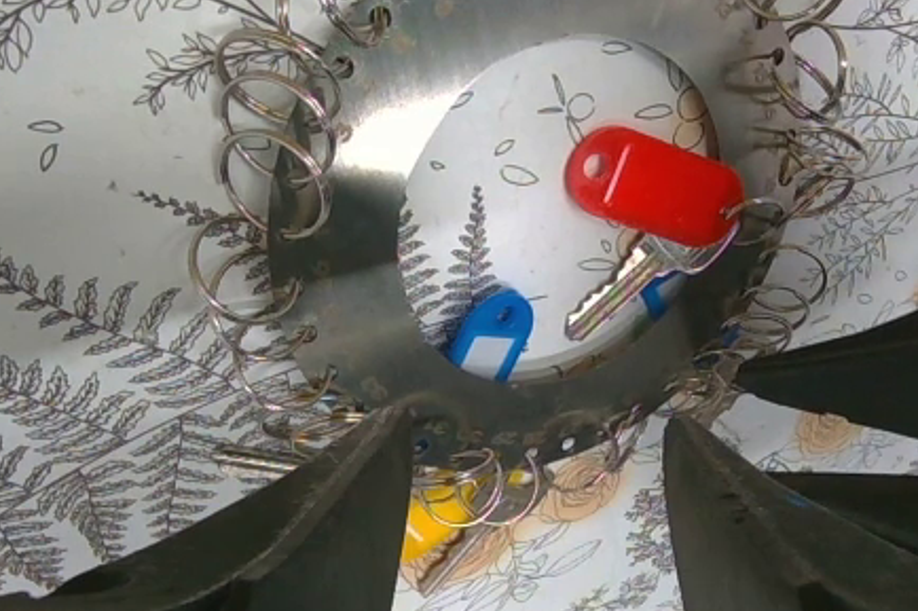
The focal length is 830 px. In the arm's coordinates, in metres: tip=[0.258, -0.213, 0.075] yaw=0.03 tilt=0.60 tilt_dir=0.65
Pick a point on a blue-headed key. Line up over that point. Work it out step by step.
Blue-headed key: at (491, 332)
Going straight down, the gripper lands at: (415, 293)
Error right in the picture ≈ 0.017 m
Error up in the picture ≈ -0.013 m
Picture right, in the arm's axes = (cos(yaw), sin(yaw)) = (cos(0.03), sin(0.03)) = (1.000, 0.030)
Picture up, in the arm's axes = (-sin(yaw), cos(yaw)) = (-0.030, 1.000)
Move = error right × picture right + error up × picture up = 0.017 × (1.000, 0.030) + (-0.013) × (-0.030, 1.000) = (0.017, -0.012) m
New position = tip + move = (0.258, -0.213) + (0.017, -0.012) = (0.275, -0.225) m
Distance to move = √(0.017² + (-0.012)²) = 0.021 m
Lined up already (within 0.02 m)? 0.021 ≥ 0.02, so no
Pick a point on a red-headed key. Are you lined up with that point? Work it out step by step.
Red-headed key: at (656, 178)
Going straight down, the gripper lands at: (415, 293)
Error right in the picture ≈ 0.059 m
Error up in the picture ≈ 0.021 m
Picture right, in the arm's axes = (cos(yaw), sin(yaw)) = (cos(0.03), sin(0.03)) = (1.000, 0.030)
Picture up, in the arm's axes = (-sin(yaw), cos(yaw)) = (-0.030, 1.000)
Move = error right × picture right + error up × picture up = 0.059 × (1.000, 0.030) + 0.021 × (-0.030, 1.000) = (0.058, 0.023) m
New position = tip + move = (0.258, -0.213) + (0.058, 0.023) = (0.316, -0.190) m
Distance to move = √(0.058² + 0.023²) = 0.062 m
Lined up (within 0.02 m)? 0.062 ≥ 0.02, so no
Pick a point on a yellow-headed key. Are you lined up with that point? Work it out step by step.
Yellow-headed key: at (436, 523)
Going straight down, the gripper lands at: (415, 293)
Error right in the picture ≈ 0.000 m
Error up in the picture ≈ -0.072 m
Picture right, in the arm's axes = (cos(yaw), sin(yaw)) = (cos(0.03), sin(0.03)) = (1.000, 0.030)
Picture up, in the arm's axes = (-sin(yaw), cos(yaw)) = (-0.030, 1.000)
Move = error right × picture right + error up × picture up = 0.000 × (1.000, 0.030) + (-0.072) × (-0.030, 1.000) = (0.002, -0.072) m
New position = tip + move = (0.258, -0.213) + (0.002, -0.072) = (0.260, -0.285) m
Distance to move = √(0.002² + (-0.072)²) = 0.072 m
Lined up (within 0.02 m)? 0.072 ≥ 0.02, so no
